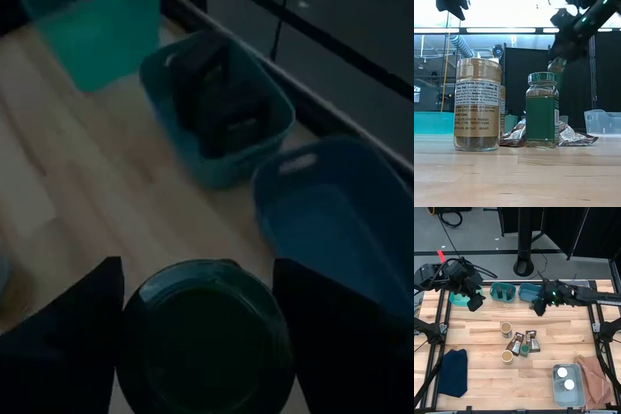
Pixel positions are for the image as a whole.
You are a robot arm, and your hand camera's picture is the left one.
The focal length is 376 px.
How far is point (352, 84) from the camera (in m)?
1.487
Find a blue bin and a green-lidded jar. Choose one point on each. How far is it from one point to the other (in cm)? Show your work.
Blue bin: pixel (364, 249), depth ≈ 31.5 cm
Green-lidded jar: pixel (204, 344), depth ≈ 8.6 cm
Offset in the image plane ≈ 15.6 cm
Depth offset = 31.5 - 8.6 = 22.9 cm
Total distance = √(offset in the image plane² + depth offset²) = √(15.6² + 22.9²) = 27.7 cm
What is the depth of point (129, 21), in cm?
42.9
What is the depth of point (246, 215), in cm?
34.3
